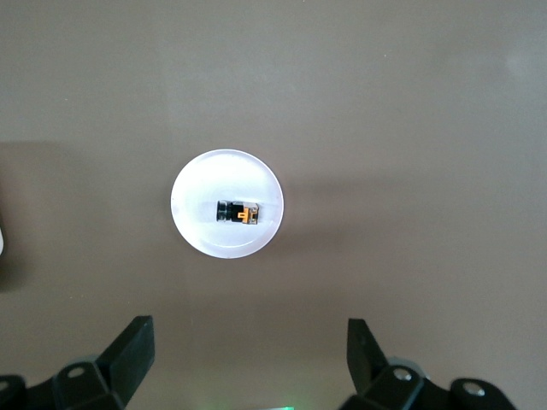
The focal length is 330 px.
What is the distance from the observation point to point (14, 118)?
0.522 meters

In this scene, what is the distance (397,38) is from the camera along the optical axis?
50.8 cm

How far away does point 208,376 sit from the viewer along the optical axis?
0.638 m

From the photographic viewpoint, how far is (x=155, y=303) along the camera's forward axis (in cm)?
60.1

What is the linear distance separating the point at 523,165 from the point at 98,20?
0.722 meters

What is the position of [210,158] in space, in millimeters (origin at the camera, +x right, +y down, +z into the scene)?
(-105, -78, 537)

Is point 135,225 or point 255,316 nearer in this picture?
point 135,225

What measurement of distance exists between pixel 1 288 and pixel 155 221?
1.026 feet

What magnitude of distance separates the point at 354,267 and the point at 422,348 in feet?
0.728

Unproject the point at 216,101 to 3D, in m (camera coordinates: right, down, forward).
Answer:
(-0.093, -0.167, 0.523)

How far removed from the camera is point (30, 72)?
50.7 centimetres

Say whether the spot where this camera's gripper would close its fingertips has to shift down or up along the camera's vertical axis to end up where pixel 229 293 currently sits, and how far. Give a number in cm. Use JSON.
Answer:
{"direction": "down", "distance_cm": 9.7}

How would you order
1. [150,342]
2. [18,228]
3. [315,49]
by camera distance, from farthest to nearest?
1. [18,228]
2. [315,49]
3. [150,342]

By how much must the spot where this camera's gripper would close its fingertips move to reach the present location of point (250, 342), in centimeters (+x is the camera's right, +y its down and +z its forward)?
(-3.6, 19.8, 45.9)

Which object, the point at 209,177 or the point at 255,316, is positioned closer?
the point at 209,177

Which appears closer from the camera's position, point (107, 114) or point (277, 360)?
point (107, 114)

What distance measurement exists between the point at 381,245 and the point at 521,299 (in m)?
0.295

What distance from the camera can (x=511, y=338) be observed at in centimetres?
63.3

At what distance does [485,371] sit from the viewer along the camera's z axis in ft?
2.133

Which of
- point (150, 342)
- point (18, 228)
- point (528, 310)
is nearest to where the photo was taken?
point (150, 342)

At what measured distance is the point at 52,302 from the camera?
0.597 meters

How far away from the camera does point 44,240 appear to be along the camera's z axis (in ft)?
1.870

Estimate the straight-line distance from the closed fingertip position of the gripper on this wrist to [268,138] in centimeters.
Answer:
41.1

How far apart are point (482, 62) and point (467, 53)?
0.098ft

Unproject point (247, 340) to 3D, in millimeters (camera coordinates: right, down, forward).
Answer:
(-53, 252, 622)

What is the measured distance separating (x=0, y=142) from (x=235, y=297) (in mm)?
465

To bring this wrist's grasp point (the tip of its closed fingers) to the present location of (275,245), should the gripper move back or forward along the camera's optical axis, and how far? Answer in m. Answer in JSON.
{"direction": "forward", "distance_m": 0.416}
